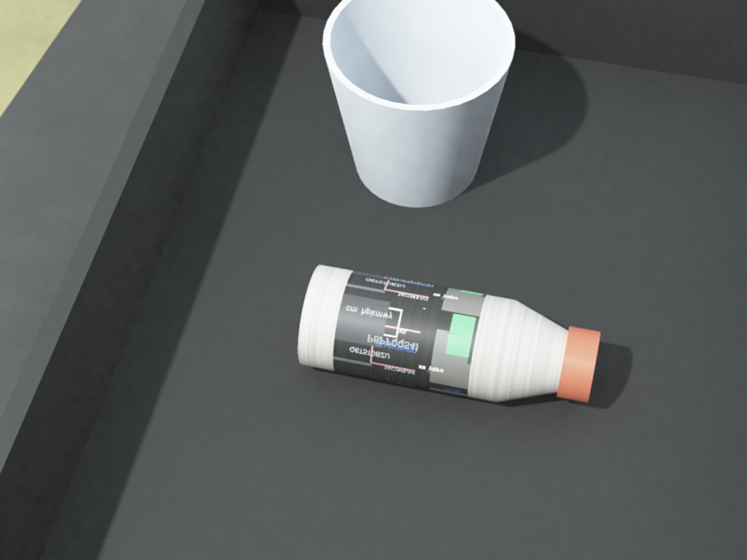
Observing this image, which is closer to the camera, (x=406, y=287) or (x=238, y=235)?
(x=406, y=287)

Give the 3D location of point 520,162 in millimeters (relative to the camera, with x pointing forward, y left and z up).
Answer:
(706, -71, 56)

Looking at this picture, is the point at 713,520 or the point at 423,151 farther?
the point at 423,151

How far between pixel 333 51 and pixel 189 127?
8.2 centimetres

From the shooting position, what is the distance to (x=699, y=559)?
1.912 ft

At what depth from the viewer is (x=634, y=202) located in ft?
2.267

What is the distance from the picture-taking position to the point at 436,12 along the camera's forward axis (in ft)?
2.223

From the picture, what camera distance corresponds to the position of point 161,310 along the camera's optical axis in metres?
0.658

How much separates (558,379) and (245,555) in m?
0.145

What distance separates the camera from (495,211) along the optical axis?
2.260ft

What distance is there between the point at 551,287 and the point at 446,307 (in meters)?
0.078

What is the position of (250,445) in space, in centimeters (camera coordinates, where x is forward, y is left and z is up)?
(61.6, 5.2, -7.0)

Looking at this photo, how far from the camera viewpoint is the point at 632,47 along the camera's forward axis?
73.2 centimetres

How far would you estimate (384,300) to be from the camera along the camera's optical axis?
0.606 m

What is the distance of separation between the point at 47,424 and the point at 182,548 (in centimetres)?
7.5

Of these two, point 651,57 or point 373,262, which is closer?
point 373,262

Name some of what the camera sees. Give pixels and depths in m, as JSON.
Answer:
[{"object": "bottle", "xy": [440, 338], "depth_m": 0.598}]

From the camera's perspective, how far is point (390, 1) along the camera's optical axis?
672 mm
